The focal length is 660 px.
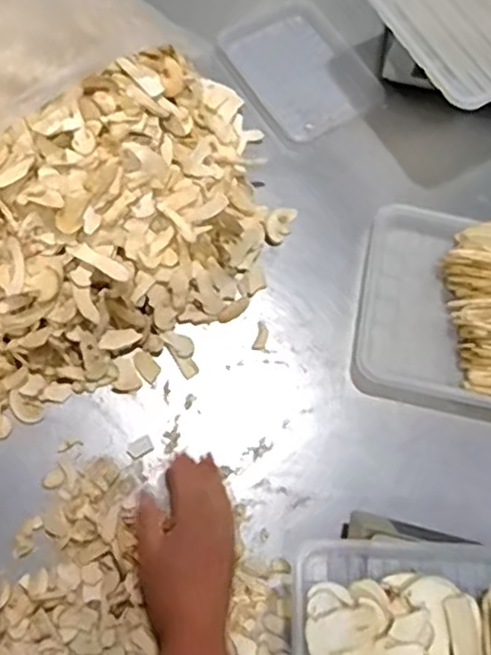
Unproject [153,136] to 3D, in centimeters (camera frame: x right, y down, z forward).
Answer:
(-9.3, -19.1, 65.6)

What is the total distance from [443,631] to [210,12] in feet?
2.34

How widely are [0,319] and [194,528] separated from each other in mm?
265

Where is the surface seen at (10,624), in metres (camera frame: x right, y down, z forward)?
(-0.204, 0.259, 0.556)

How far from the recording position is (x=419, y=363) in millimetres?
702

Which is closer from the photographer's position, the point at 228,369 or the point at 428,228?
the point at 228,369

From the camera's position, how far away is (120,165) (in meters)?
0.61

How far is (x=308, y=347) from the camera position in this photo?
69.4cm

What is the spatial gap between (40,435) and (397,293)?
0.40 metres

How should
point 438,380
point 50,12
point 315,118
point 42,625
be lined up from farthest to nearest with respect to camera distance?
point 315,118 > point 438,380 > point 50,12 > point 42,625

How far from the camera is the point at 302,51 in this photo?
2.711 ft

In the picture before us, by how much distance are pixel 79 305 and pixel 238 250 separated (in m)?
0.18

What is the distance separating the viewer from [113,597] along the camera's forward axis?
0.57 meters

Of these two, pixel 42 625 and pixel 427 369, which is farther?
pixel 427 369

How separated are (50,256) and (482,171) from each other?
20.32 inches

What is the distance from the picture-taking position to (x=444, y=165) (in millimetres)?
811

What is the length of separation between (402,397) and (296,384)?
10.9 cm

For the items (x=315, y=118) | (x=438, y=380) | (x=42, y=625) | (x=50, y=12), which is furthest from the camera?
(x=315, y=118)

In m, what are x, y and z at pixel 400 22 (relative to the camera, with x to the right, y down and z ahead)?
(0.165, -0.328, 0.727)

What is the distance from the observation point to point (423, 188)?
2.642 feet

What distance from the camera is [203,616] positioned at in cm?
50.8

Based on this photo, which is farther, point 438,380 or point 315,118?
point 315,118

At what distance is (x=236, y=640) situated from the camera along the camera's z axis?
0.58m
